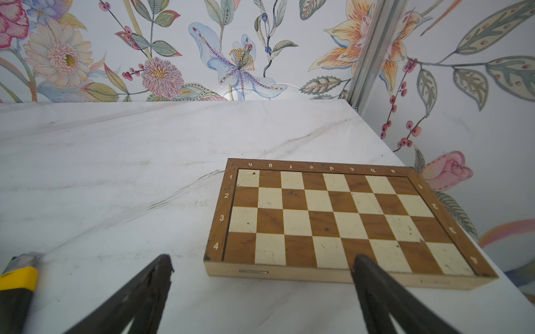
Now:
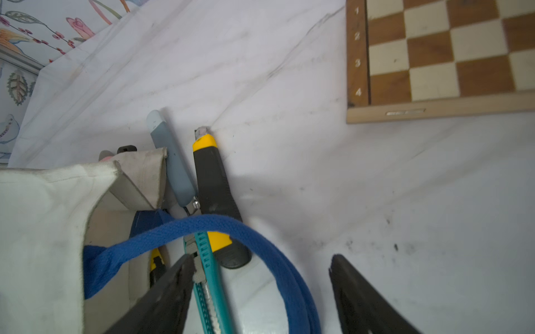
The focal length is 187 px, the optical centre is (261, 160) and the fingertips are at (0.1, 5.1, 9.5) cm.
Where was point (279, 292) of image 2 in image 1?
out of view
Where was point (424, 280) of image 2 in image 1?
out of view
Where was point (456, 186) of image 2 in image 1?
out of view
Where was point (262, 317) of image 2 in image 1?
out of view
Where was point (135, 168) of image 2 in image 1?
out of view
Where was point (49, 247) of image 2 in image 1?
out of view
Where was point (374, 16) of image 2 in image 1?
[241, 184]
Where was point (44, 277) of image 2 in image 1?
out of view
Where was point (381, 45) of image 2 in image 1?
[240, 207]
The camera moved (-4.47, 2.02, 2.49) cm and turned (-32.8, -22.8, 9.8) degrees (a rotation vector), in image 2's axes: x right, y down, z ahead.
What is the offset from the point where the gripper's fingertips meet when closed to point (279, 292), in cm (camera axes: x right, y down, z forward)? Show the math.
Match in image 1: out of view, so can't triangulate
Estimated depth: about 13.1 cm
Right of the camera: about 1.3 cm
Down from the camera: about 8.7 cm
Offset = (right, down, depth) - fingertips = (1.3, 8.7, 13.1) - (0.1, 5.1, 9.5) = (1.2, 3.6, 3.6) cm
Is that point where the fingertips would close? no
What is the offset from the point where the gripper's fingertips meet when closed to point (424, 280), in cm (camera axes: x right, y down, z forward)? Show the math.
Match in image 1: out of view, so can't triangulate
Estimated depth: about 13.3 cm
Right of the camera: about 11.7 cm
Down from the camera: about 8.0 cm
Offset = (right, down, depth) - fingertips = (11.7, 8.0, 13.3) - (0.1, 5.1, 9.5) = (11.6, 2.9, 3.8) cm
Is that point where the fingertips would close? no
